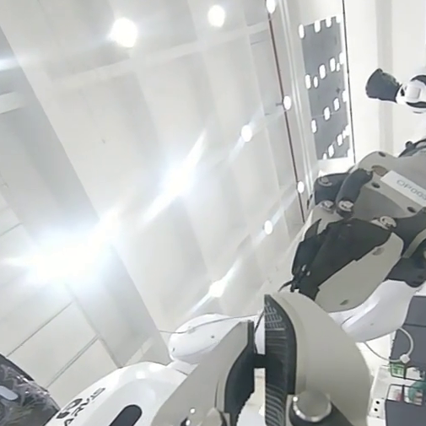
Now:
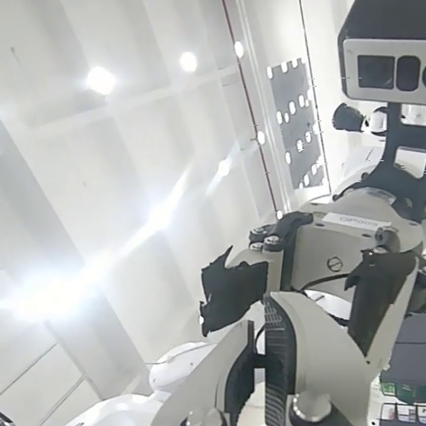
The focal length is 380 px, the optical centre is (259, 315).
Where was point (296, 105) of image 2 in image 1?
[327, 68]
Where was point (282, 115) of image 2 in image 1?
[311, 79]
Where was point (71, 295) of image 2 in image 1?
[87, 256]
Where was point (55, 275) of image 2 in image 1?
[72, 234]
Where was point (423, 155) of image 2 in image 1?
out of view
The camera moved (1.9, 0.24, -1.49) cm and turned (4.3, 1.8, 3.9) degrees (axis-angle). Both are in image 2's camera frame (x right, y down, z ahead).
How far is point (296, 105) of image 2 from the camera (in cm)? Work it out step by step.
Match in image 1: (327, 68)
Lens distortion: small
With the camera's turn undone = (327, 68) rotated by (-4.3, -1.8, -3.9) degrees = (297, 104)
Parallax in x = 297 − 296 = 1 px, too small to triangulate
Estimated depth ≈ 727.3 cm
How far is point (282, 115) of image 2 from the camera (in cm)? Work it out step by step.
Match in image 1: (311, 79)
Lens distortion: small
With the camera's turn undone = (311, 79) rotated by (-4.3, -1.8, -3.9) degrees = (282, 115)
Parallax in x = 282 − 282 = 0 px, too small to triangulate
Estimated depth ≈ 737.9 cm
